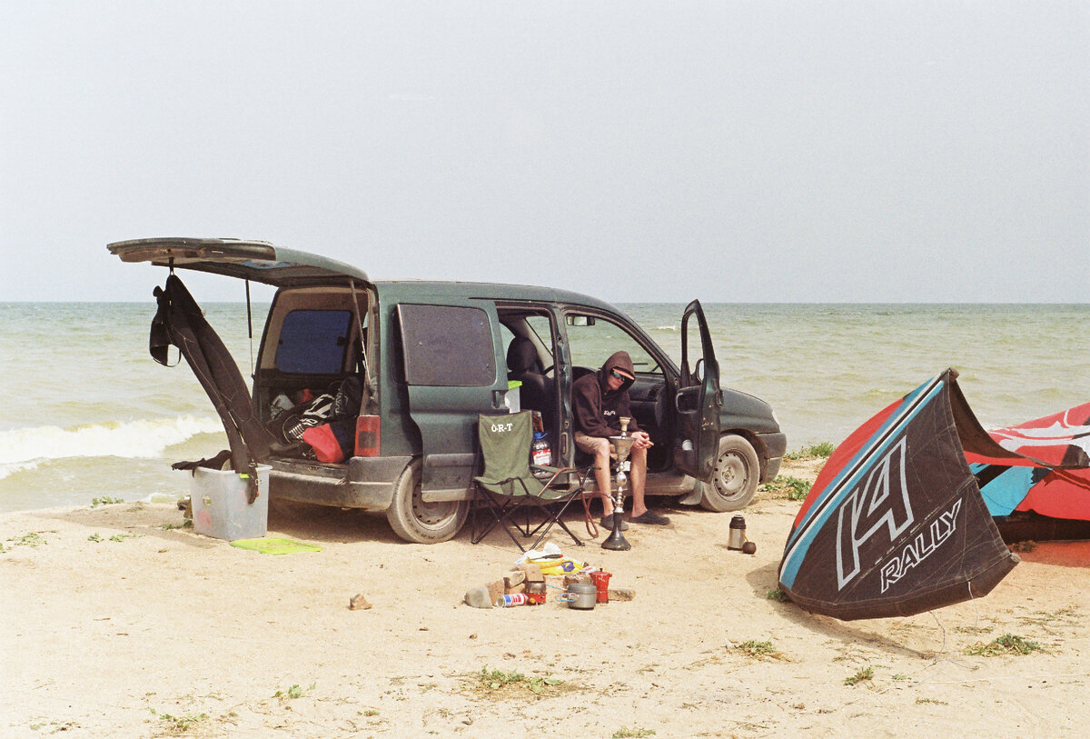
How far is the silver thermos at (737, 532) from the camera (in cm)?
734.4
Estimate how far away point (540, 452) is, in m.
7.64
